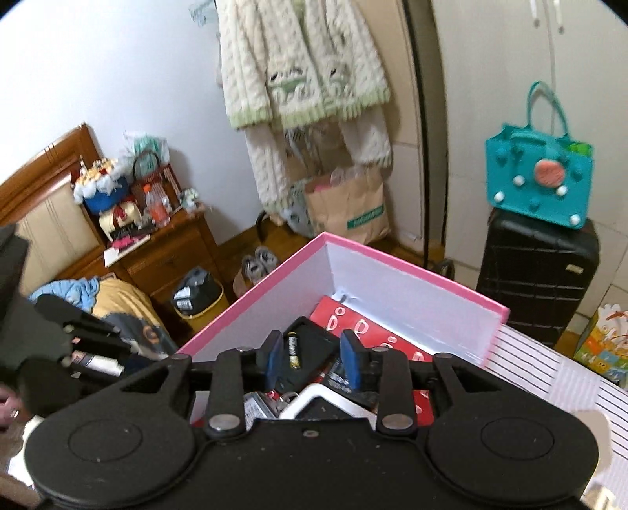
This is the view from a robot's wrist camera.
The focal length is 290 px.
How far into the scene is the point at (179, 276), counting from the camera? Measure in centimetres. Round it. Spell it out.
one hundred ten centimetres
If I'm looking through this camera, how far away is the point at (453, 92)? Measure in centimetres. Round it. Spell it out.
sixty-nine centimetres
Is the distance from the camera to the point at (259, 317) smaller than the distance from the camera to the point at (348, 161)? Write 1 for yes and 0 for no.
1
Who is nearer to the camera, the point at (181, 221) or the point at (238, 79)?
the point at (238, 79)
